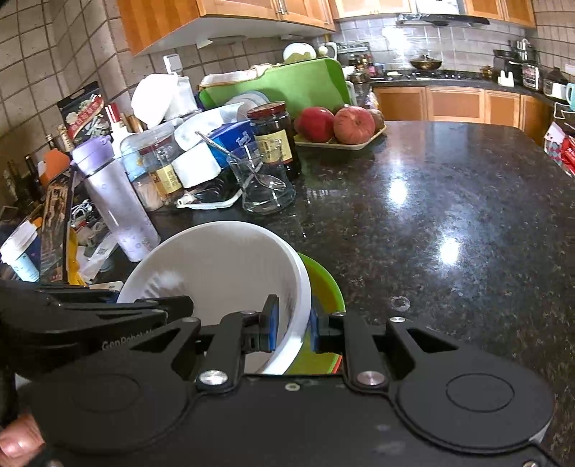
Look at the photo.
Can you tell if the black granite counter @ (x=449, y=201) is closer to the camera than pixel (x=266, y=45)?
(A) Yes
(B) No
Answer:
(A)
What's the distance to pixel (x=398, y=211) from the camera position?
(A) 0.161 m
(B) 0.314 m
Answer:
(B)
Distance, the black granite counter @ (x=449, y=201) to pixel (x=258, y=44)?
(A) 1.715 m
(B) 0.871 m
(C) 0.620 m
(D) 1.222 m
Answer:
(A)
Is pixel (x=258, y=44) or pixel (x=156, y=285) the nearer one?
(A) pixel (x=258, y=44)
(B) pixel (x=156, y=285)
Answer:
(B)
Report the depth value at pixel (x=300, y=89).
(A) 1.917 m
(B) 0.606 m
(C) 1.077 m
Answer:
(B)
